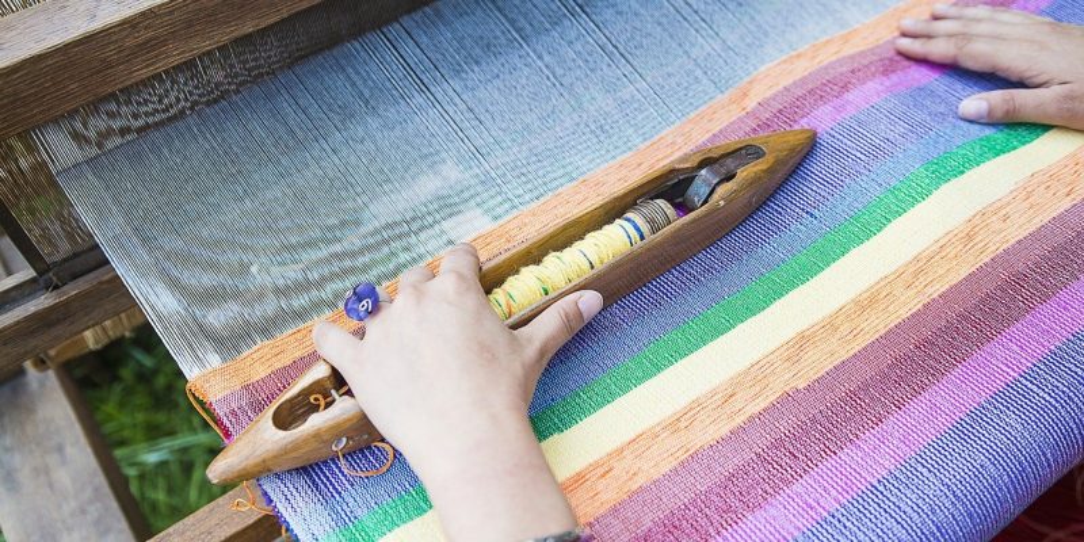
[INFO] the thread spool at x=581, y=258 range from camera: 77.6cm
